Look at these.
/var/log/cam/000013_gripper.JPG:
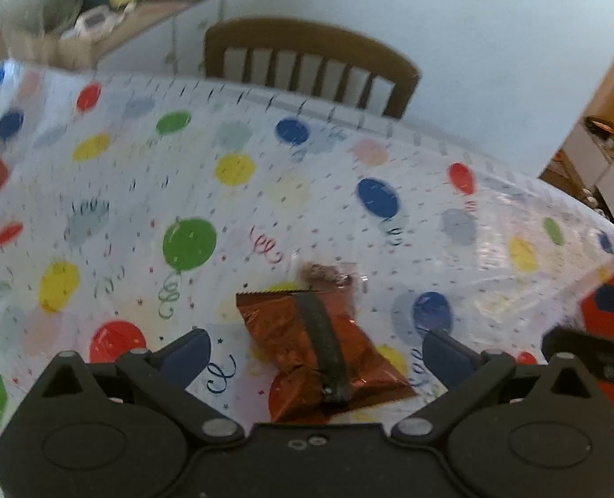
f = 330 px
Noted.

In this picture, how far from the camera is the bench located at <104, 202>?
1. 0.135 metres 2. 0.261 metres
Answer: 2. 0.261 metres
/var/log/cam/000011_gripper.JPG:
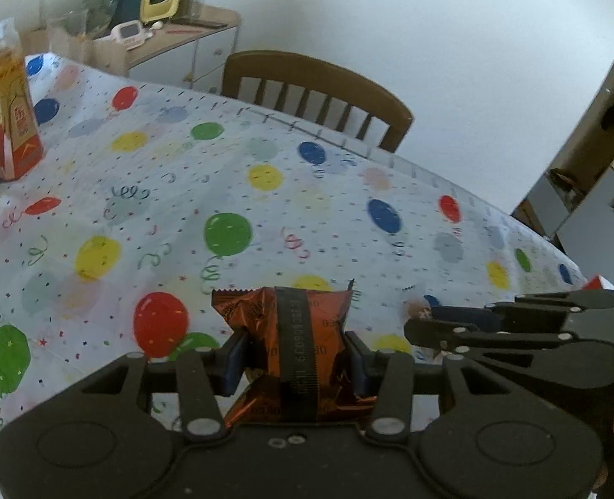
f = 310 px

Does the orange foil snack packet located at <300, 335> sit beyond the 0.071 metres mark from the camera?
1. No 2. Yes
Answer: 2. Yes
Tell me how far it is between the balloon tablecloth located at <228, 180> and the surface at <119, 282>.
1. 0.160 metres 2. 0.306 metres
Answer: 1. 0.160 metres
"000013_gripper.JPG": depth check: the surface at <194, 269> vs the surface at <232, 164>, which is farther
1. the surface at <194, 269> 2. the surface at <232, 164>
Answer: 2. the surface at <232, 164>
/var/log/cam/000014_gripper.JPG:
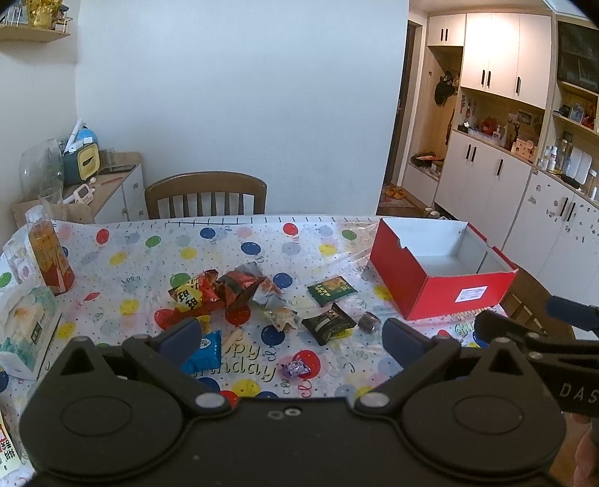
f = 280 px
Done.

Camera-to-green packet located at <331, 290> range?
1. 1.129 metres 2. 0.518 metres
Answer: 2. 0.518 metres
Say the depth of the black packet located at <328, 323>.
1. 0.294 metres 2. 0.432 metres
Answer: 2. 0.432 metres
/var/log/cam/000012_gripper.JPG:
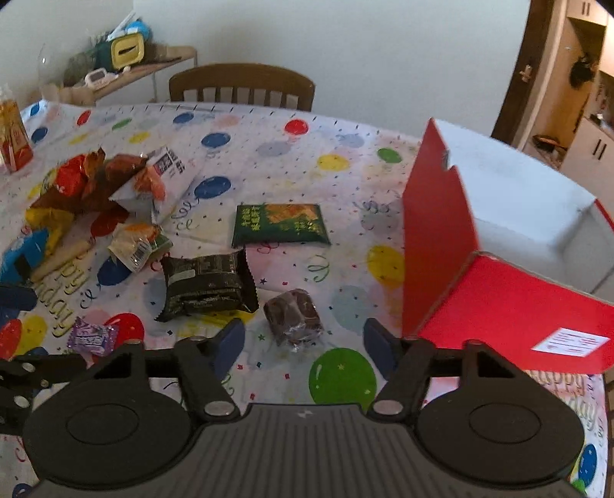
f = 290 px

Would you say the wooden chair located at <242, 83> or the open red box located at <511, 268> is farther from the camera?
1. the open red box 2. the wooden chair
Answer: 2. the wooden chair
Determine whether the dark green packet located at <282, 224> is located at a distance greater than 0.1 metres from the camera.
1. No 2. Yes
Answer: 2. Yes
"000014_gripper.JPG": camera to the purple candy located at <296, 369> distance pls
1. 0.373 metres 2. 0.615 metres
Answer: 1. 0.373 metres
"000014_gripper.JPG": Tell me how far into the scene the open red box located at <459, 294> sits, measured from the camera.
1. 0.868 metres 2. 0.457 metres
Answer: 2. 0.457 metres
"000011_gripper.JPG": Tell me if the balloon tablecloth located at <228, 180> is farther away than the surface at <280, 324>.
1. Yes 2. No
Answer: 1. Yes
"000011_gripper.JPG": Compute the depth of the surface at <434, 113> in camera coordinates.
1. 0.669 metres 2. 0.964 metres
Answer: 2. 0.964 metres
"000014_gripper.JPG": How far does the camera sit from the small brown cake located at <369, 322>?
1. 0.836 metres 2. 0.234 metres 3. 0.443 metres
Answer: 3. 0.443 metres
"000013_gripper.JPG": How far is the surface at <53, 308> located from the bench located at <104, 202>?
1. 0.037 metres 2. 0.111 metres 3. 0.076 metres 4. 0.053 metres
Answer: 2. 0.111 metres
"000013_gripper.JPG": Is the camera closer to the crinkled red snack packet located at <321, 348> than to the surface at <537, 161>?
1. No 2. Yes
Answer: 2. Yes
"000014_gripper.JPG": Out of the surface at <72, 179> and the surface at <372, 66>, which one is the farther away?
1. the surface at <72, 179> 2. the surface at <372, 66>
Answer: 2. the surface at <372, 66>
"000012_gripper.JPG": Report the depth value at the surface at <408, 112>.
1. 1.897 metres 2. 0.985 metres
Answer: 2. 0.985 metres
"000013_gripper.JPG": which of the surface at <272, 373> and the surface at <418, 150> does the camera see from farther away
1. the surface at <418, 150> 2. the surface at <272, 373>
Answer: 1. the surface at <418, 150>
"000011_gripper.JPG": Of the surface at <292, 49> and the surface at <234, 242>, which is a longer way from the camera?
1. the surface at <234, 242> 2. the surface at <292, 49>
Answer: 2. the surface at <292, 49>
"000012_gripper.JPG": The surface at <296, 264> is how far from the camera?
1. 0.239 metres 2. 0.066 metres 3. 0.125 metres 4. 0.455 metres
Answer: 1. 0.239 metres
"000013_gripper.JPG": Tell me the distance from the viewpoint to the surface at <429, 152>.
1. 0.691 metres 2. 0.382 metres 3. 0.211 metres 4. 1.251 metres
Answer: 2. 0.382 metres
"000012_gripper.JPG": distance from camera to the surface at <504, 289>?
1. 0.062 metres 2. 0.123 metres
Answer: 2. 0.123 metres
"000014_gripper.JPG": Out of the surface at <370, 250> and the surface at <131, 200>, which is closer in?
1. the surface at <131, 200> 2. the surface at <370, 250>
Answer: 2. the surface at <370, 250>
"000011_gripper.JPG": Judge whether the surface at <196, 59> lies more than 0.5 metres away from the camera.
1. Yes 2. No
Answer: 1. Yes
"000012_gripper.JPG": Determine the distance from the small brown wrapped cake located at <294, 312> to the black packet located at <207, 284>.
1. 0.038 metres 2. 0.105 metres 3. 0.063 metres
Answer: 3. 0.063 metres
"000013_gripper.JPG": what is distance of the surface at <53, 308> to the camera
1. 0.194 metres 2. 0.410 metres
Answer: 1. 0.194 metres
